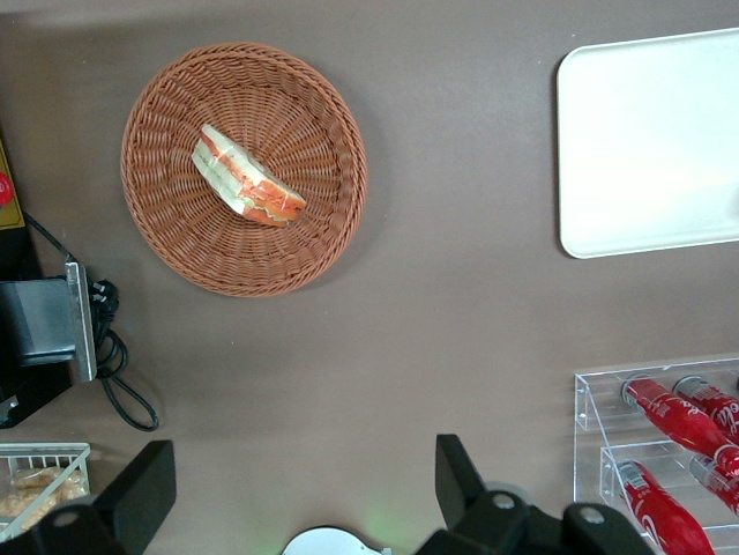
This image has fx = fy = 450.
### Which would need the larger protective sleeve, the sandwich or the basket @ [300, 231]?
the basket

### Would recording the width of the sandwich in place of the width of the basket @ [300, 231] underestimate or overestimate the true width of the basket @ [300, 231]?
underestimate

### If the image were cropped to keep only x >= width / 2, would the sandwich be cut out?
yes

